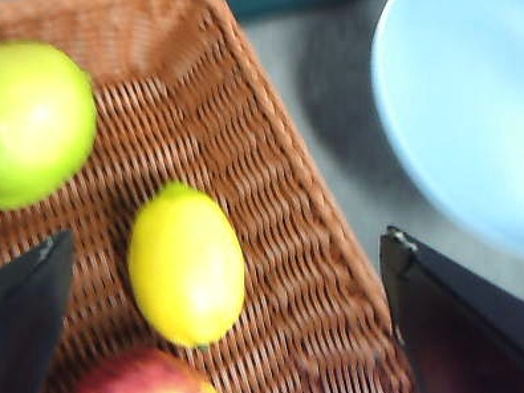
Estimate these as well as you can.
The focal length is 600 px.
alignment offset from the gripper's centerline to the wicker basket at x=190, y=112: 0.9 inches to the left, 2.0 inches down
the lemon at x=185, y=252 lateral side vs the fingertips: Left
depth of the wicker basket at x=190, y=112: 14.8 inches
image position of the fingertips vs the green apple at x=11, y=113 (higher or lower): Lower
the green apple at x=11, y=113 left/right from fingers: 3.7 inches to the left
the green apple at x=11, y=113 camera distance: 10.4 inches
